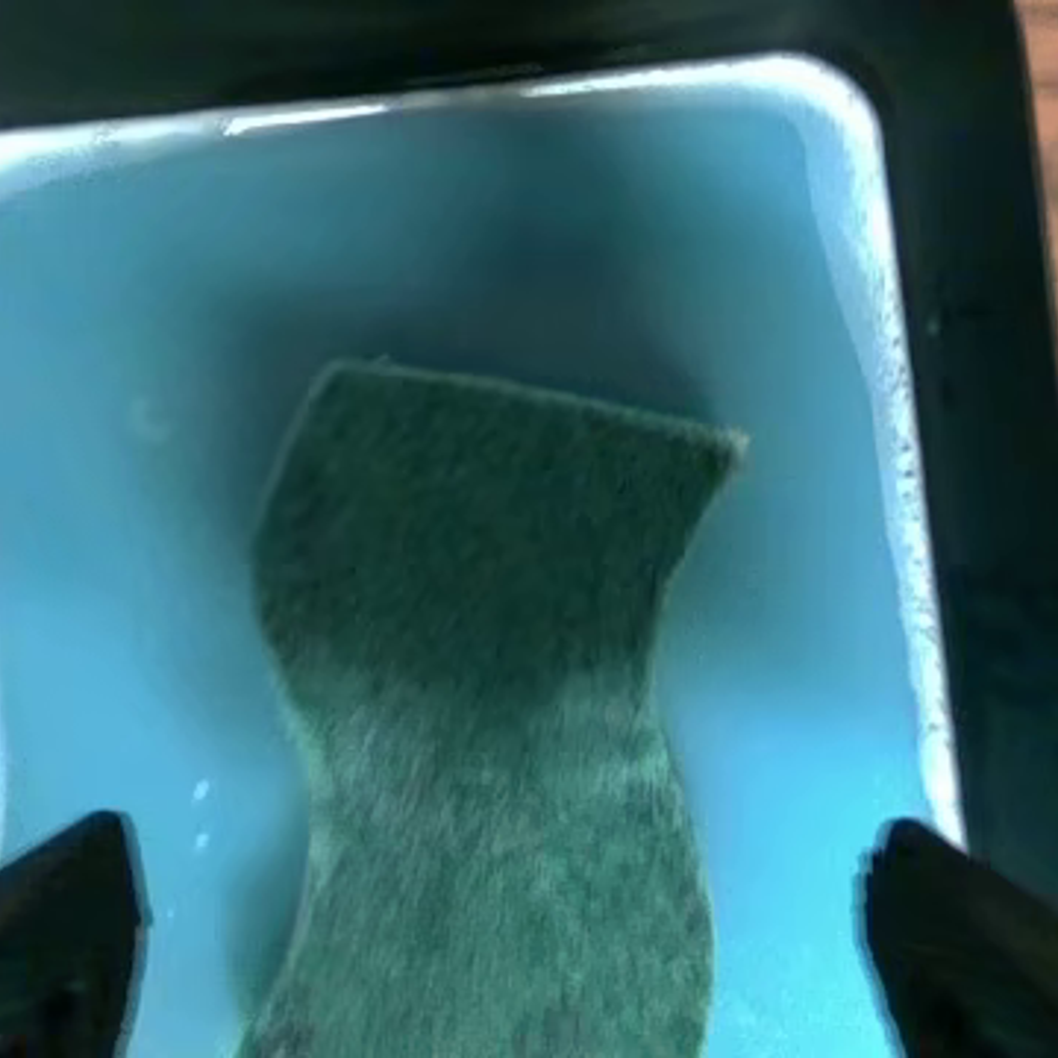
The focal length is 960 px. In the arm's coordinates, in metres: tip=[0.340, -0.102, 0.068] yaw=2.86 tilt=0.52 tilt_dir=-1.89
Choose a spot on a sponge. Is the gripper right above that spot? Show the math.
Sponge: pixel (483, 677)
Where the gripper would land: (488, 751)
Offset right in the picture ≈ -0.001 m
Offset up in the picture ≈ 0.013 m
Picture right, in the arm's axes = (cos(yaw), sin(yaw)) = (cos(2.86), sin(2.86)) = (-0.961, 0.278)
Picture up, in the arm's axes = (-sin(yaw), cos(yaw)) = (-0.278, -0.961)
Move = offset right × picture right + offset up × picture up = -0.001 × (-0.961, 0.278) + 0.013 × (-0.278, -0.961) = (-0.003, -0.013) m
Goal = tip + move = (0.340, -0.102) + (-0.003, -0.013) = (0.337, -0.115) m
Distance to move = √((-0.003)² + (-0.013)²) = 0.013 m
Lined up (within 0.02 m)? 0.013 < 0.02, so yes
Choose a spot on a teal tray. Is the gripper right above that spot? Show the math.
Teal tray: pixel (60, 530)
Where the gripper would land: (488, 751)
Offset right in the picture ≈ -0.078 m
Offset up in the picture ≈ 0.039 m
Picture right, in the arm's axes = (cos(yaw), sin(yaw)) = (cos(2.86), sin(2.86)) = (-0.961, 0.278)
Picture up, in the arm's axes = (-sin(yaw), cos(yaw)) = (-0.278, -0.961)
Move = offset right × picture right + offset up × picture up = -0.078 × (-0.961, 0.278) + 0.039 × (-0.278, -0.961) = (0.064, -0.059) m
Goal = tip + move = (0.340, -0.102) + (0.064, -0.059) = (0.404, -0.161) m
Distance to move = √(0.064² + (-0.059)²) = 0.087 m
Lined up (within 0.02 m)? 0.087 ≥ 0.02, so no
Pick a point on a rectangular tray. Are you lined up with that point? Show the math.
Rectangular tray: pixel (86, 442)
Where the gripper would land: (488, 751)
Offset right in the picture ≈ -0.074 m
Offset up in the picture ≈ 0.055 m
Picture right, in the arm's axes = (cos(yaw), sin(yaw)) = (cos(2.86), sin(2.86)) = (-0.961, 0.278)
Picture up, in the arm's axes = (-sin(yaw), cos(yaw)) = (-0.278, -0.961)
Move = offset right × picture right + offset up × picture up = -0.074 × (-0.961, 0.278) + 0.055 × (-0.278, -0.961) = (0.056, -0.073) m
Goal = tip + move = (0.340, -0.102) + (0.056, -0.073) = (0.396, -0.175) m
Distance to move = √(0.056² + (-0.073)²) = 0.092 m
Lined up (within 0.02 m)? 0.092 ≥ 0.02, so no
